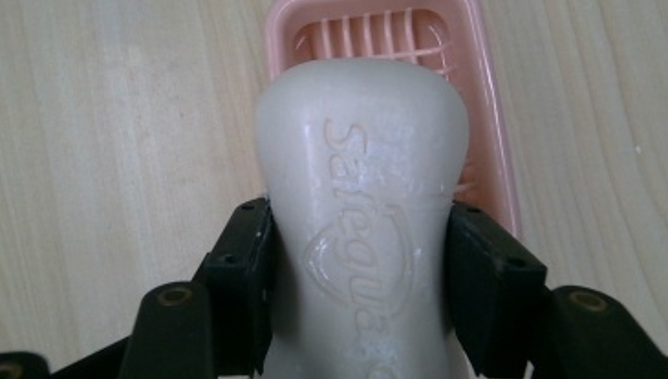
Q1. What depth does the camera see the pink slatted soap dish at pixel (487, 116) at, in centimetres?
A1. 15.2 centimetres, roughly.

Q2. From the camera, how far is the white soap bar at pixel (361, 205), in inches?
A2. That's 2.8 inches.

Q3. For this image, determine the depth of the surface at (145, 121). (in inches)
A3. About 7.0 inches.

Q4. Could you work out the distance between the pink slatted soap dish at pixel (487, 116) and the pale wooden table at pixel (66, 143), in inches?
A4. About 7.2 inches, straight-line.

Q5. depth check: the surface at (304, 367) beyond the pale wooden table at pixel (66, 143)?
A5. nope

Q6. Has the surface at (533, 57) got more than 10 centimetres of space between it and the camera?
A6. yep

